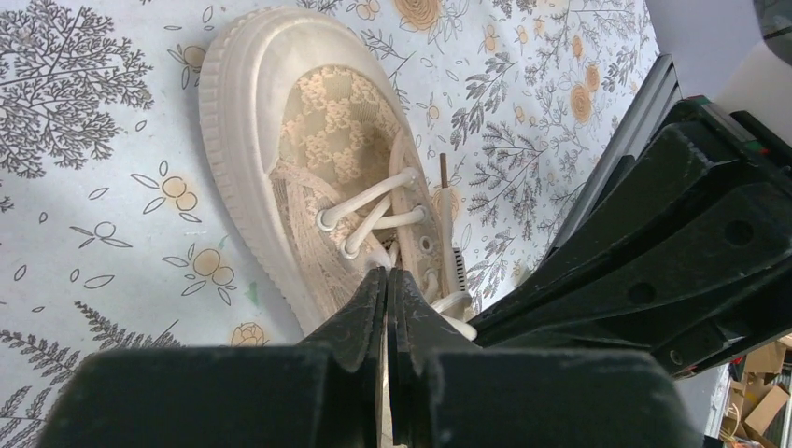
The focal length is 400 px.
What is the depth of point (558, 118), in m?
0.376
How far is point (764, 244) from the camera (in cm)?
10.7
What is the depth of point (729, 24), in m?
0.495
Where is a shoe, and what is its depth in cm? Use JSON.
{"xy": [271, 151], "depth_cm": 15.7}
